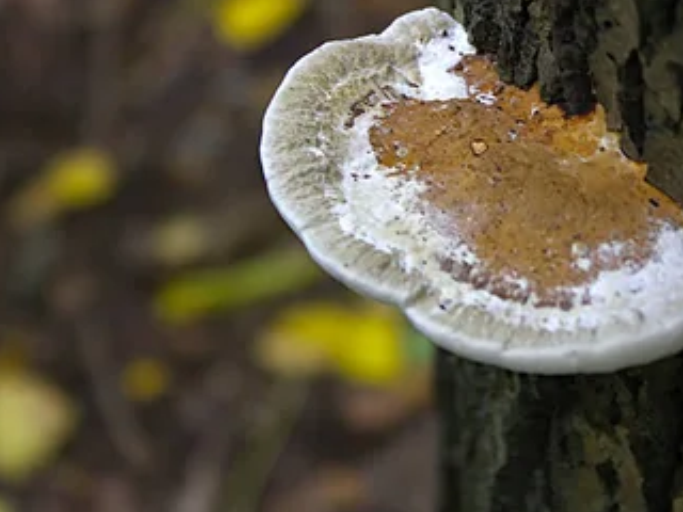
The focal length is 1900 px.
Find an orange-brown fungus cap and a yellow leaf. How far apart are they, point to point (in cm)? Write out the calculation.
Orange-brown fungus cap: at (496, 210), depth ~ 42.6 cm
Yellow leaf: at (233, 286), depth ~ 80.9 cm
Offset across the image ~ 12.8 cm
Depth offset = 80.9 - 42.6 = 38.3 cm
Distance = sqrt(offset across the image**2 + depth offset**2) = sqrt(12.8**2 + 38.3**2) = 40.4 cm
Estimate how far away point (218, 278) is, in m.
0.812
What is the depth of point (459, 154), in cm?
43.6
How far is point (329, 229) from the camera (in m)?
0.427
